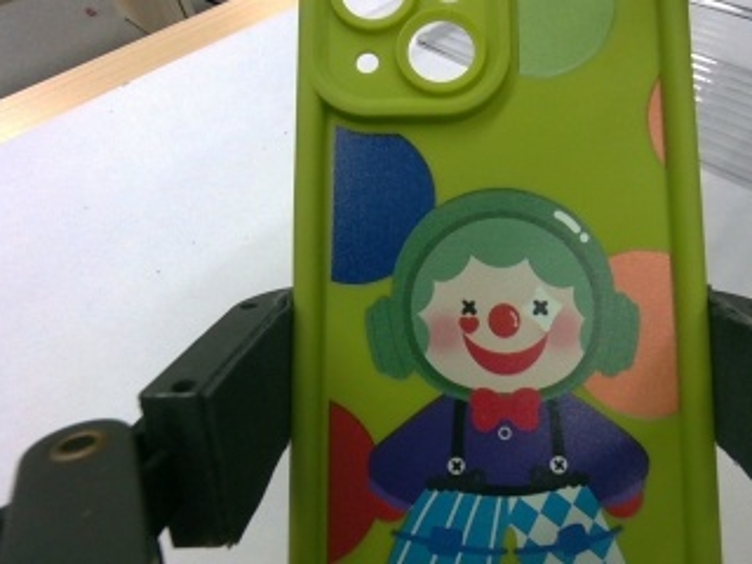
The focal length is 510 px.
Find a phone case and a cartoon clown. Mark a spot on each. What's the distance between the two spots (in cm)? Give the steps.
Phone case: pixel (504, 419), depth ~ 8.3 cm
Cartoon clown: pixel (506, 468), depth ~ 8.2 cm
Gap across the image ~ 0.8 cm
Depth gap = 8.3 - 8.2 = 0.1 cm
Straight-line distance = sqrt(gap across the image**2 + depth gap**2) = sqrt(0.8**2 + 0.1**2) = 0.8 cm
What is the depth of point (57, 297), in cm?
22.1
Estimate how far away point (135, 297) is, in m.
0.22
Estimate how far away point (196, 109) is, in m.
0.30
